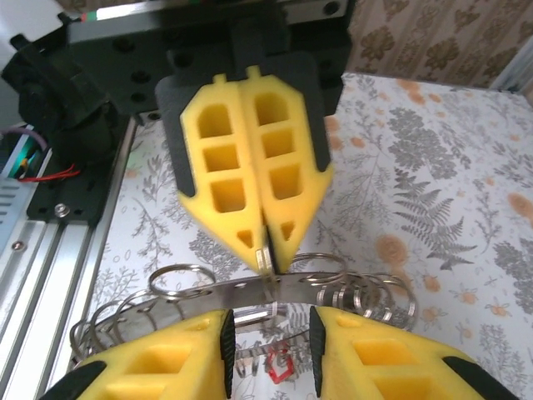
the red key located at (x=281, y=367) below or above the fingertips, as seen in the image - below
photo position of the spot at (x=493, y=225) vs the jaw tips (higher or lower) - higher
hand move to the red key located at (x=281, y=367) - right: 1.2 cm / down: 19.2 cm / forward: 13.4 cm
